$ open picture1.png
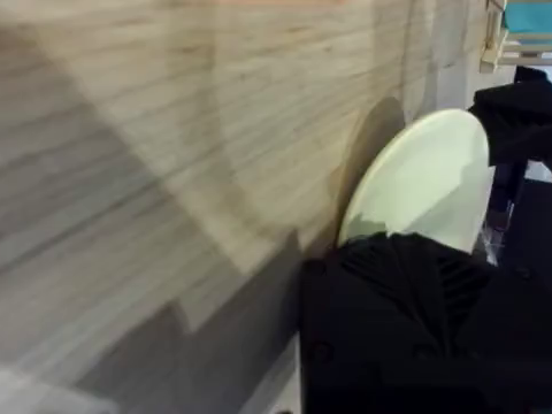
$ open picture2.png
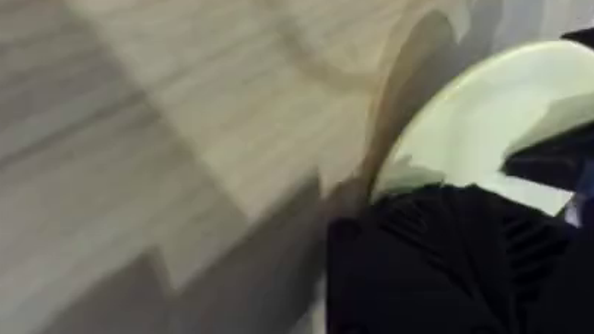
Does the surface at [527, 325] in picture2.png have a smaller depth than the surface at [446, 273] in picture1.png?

Yes.

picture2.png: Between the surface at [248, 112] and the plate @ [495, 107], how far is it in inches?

4.4

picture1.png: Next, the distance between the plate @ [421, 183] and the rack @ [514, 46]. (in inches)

14.5

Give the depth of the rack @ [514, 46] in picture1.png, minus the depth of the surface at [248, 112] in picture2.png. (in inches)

13.5

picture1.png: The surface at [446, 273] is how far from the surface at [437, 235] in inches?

2.3

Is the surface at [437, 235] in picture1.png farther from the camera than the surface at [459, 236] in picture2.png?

Yes.

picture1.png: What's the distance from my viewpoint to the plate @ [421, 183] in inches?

7.8

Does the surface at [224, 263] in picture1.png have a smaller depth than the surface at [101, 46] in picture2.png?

No.

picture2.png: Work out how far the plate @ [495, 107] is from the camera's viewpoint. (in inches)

7.6

